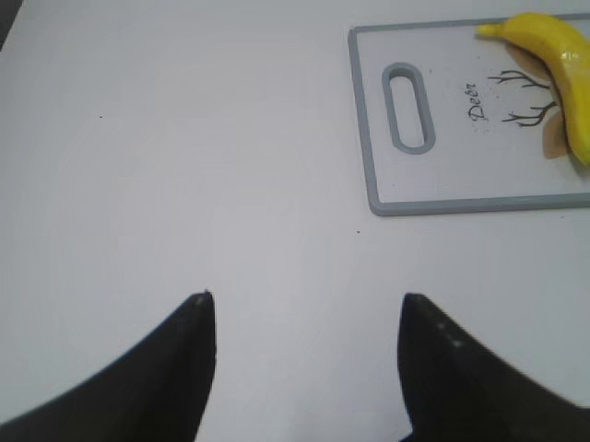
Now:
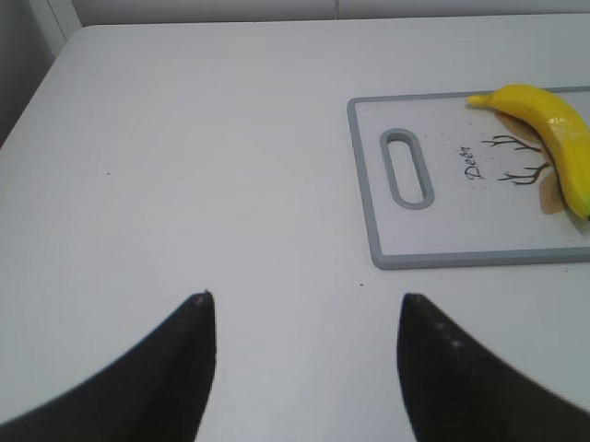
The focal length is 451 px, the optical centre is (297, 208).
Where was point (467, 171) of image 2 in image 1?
[471, 112]
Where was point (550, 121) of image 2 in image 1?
[563, 56]
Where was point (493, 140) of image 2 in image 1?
[500, 76]
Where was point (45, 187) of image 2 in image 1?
[36, 130]
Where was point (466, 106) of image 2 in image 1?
[476, 36]
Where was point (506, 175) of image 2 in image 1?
[511, 115]
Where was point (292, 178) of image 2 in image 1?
[290, 119]
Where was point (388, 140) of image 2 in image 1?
[391, 76]
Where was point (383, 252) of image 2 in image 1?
[381, 200]
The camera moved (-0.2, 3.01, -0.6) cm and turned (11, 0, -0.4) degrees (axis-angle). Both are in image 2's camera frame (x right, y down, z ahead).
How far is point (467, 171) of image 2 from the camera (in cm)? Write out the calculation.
In image 1: (471, 112)
Lens distortion: small
With the camera's turn undone = (471, 112) rotated by (-11, 0, 0.4) degrees = (468, 201)
Parallax in y = 201 - 171 = 30 px
Pixels from centre = 201 - 208 = -7 px
Depth = (focal length * move down - pixels from centre * move ahead) / parallax = (451 * 3.01 - (-7) * (-0.6)) / 30 = (1357.51 - 4.2) / 30 = 1353.31 / 30 = 45.1 cm
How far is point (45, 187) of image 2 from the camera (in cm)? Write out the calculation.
In image 1: (36, 130)
Lens distortion: small
With the camera's turn undone = (36, 130) rotated by (-11, 0, 0.4) degrees = (40, 216)
Parallax in y = 216 - 187 = 29 px
Pixels from centre = 216 - 208 = 8 px
Depth = (focal length * move down - pixels from centre * move ahead) / parallax = (451 * 3.01 - 8 * (-0.6)) / 29 = (1357.51 - (-4.8)) / 29 = 1362.31 / 29 = 47.0 cm
